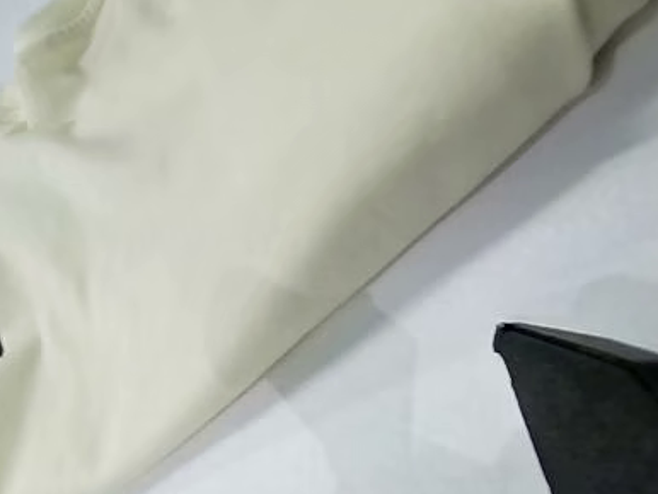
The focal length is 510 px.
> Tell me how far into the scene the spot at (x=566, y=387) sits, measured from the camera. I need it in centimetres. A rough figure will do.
8 centimetres
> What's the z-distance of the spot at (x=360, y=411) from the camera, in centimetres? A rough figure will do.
12 centimetres
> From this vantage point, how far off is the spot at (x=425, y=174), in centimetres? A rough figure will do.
13 centimetres
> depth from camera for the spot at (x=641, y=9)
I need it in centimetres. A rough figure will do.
12 centimetres
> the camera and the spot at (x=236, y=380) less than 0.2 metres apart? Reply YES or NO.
YES
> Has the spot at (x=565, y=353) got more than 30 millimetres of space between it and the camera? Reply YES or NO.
YES
